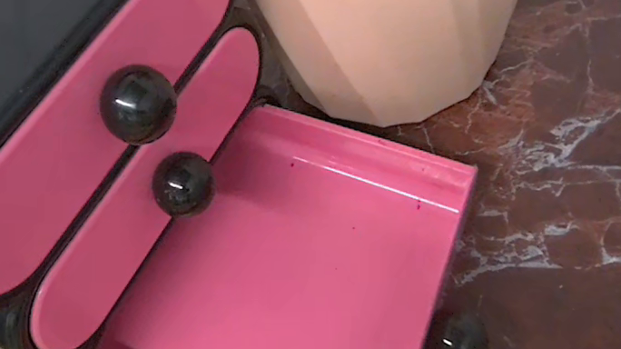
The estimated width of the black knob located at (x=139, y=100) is 2.9 cm.
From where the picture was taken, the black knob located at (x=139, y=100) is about 24.1 cm away.
